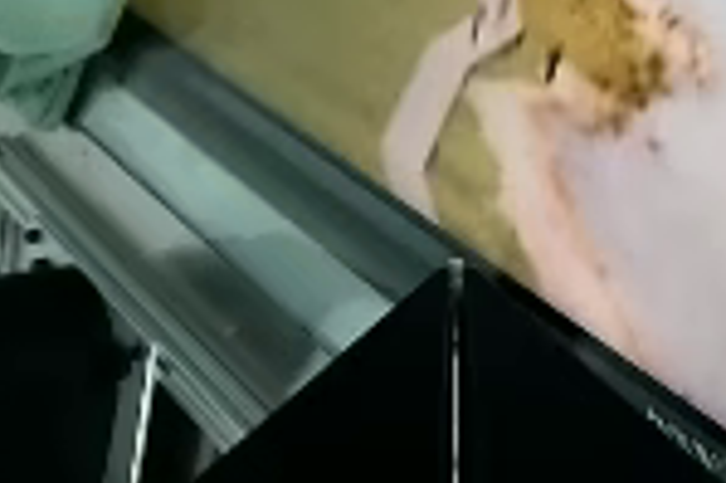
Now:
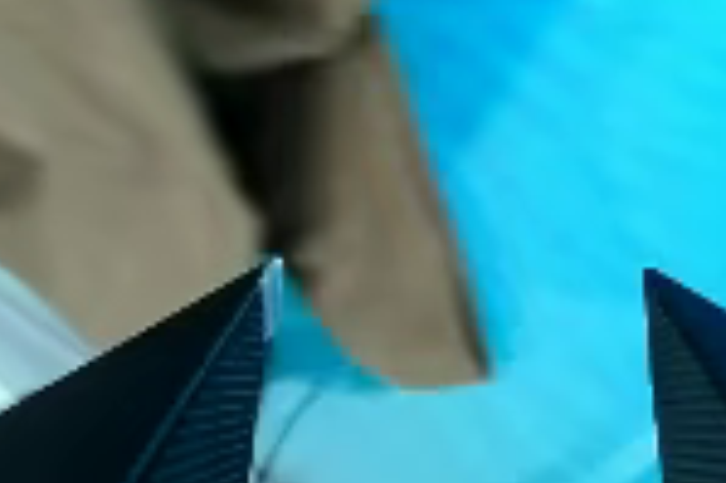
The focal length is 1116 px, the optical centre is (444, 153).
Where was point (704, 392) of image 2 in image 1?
on the gripper
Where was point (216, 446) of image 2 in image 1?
on the gripper
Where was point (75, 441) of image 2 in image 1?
on the gripper
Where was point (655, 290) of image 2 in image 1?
on the gripper
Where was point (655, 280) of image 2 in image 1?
on the gripper
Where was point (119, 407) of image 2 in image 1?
on the gripper
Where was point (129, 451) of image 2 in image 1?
on the gripper
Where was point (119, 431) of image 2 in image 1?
on the gripper
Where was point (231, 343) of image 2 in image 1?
on the gripper
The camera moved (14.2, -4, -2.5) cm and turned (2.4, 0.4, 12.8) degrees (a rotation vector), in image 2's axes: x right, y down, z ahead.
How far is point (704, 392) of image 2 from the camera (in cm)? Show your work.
Same point in image 1: it moves with the camera, so can't triangulate
Estimated depth ≈ 12.6 cm
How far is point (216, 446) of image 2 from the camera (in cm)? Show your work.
Same point in image 1: it moves with the camera, so can't triangulate
Estimated depth ≈ 13.4 cm
